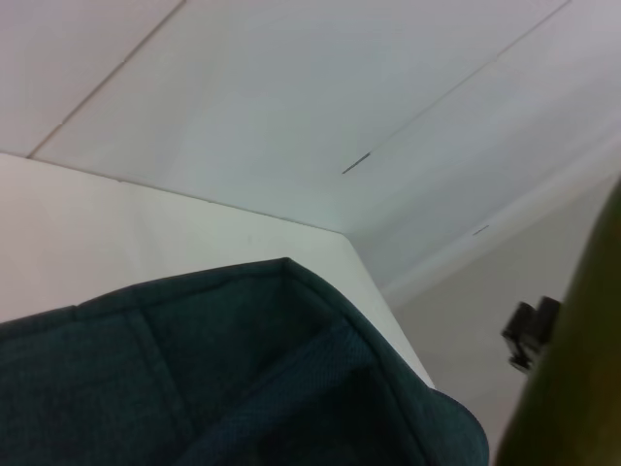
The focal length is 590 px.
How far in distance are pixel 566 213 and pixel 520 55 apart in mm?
864

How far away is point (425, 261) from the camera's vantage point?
4.291ft

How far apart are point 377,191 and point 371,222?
4.69 inches

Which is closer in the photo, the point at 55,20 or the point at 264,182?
the point at 55,20

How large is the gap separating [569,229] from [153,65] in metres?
1.234

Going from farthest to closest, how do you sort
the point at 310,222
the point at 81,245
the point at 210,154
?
the point at 310,222, the point at 210,154, the point at 81,245

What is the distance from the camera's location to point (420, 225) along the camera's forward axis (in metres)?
1.072

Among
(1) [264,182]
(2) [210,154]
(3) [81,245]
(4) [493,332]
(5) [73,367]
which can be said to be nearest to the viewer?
(5) [73,367]

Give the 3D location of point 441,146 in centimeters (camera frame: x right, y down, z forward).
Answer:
(18.1, -11.9, 78.7)

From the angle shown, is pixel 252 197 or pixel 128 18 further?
pixel 252 197

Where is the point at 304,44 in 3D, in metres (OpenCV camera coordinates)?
(0.000, -0.152, 0.472)

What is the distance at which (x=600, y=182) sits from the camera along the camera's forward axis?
137.5cm

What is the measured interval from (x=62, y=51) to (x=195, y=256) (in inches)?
9.44

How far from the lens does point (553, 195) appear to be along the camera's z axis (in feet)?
4.249

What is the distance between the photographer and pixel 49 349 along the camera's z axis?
34.0 cm

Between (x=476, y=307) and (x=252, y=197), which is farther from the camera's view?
(x=476, y=307)

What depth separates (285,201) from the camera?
2.415 ft

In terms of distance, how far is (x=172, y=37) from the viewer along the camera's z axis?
407 mm

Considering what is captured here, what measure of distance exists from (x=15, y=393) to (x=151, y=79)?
0.773 feet

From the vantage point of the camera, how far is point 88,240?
18.02 inches

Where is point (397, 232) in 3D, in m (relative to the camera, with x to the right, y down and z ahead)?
(0.165, -0.005, 1.051)

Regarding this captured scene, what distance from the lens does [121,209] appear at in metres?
0.515

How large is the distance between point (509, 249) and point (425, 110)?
2.906 feet
